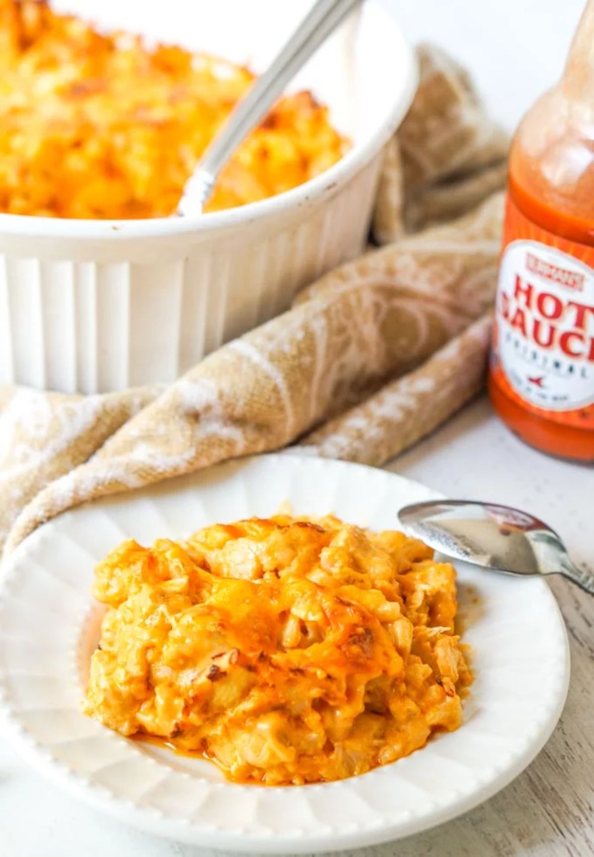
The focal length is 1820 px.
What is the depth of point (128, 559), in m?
0.572
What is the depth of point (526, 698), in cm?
54.8
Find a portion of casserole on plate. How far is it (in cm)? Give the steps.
Position in the image: (278, 649)
Edges: (100, 642), (464, 659)
Apparent span = √((464 − 100)² + (659 − 642)²) = 364 px
Actual span ≈ 10.8 cm
Distance = focal length × actual span ÷ apparent span = 1820 × 10.8 ÷ 364 = 54.0 cm
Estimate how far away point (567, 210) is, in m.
0.627
